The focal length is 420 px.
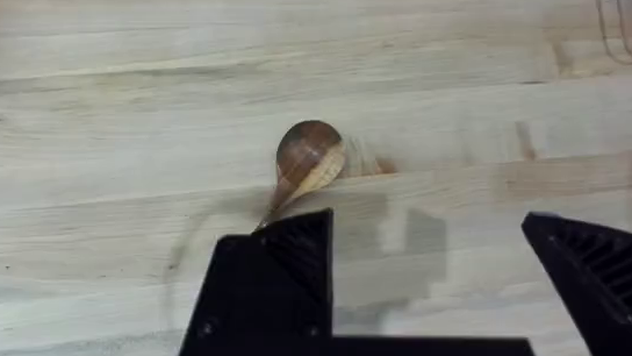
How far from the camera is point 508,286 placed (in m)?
0.46

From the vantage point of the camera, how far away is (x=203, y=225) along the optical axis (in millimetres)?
455

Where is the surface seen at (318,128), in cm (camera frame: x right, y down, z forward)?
(0.3, -5.3, 45.3)

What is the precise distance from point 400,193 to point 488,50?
20.1 cm

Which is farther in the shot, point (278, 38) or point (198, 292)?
point (278, 38)

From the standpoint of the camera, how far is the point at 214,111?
470mm

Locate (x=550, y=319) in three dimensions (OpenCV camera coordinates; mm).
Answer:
(261, 157, 457)

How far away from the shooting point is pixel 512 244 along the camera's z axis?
0.47 meters

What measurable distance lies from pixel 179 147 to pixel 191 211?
70mm

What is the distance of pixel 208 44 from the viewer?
479 mm

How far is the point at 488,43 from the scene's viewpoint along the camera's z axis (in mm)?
493

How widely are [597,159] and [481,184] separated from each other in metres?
0.14

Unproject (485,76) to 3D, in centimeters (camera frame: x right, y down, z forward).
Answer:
(19.7, -11.8, 48.8)

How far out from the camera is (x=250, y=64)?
0.48 meters

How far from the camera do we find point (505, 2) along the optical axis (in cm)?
50.0

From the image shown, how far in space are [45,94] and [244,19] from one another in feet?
0.74

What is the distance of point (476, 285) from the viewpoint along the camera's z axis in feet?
1.50

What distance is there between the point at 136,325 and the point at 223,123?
228 mm

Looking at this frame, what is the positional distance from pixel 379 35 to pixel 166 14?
0.24 meters

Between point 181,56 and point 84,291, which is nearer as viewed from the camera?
point 84,291

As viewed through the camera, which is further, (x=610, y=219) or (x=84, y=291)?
(x=610, y=219)
